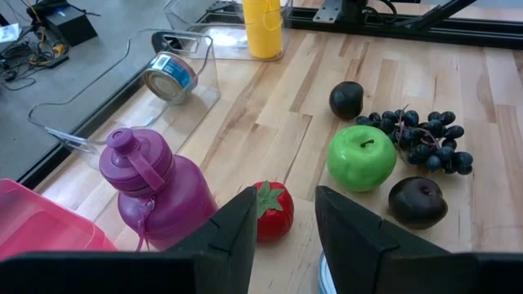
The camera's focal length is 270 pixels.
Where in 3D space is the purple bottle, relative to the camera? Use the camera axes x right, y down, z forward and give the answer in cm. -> [-7.3, 3.8, 19.8]
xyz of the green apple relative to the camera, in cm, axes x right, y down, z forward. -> [11.2, 0.2, 30.0]
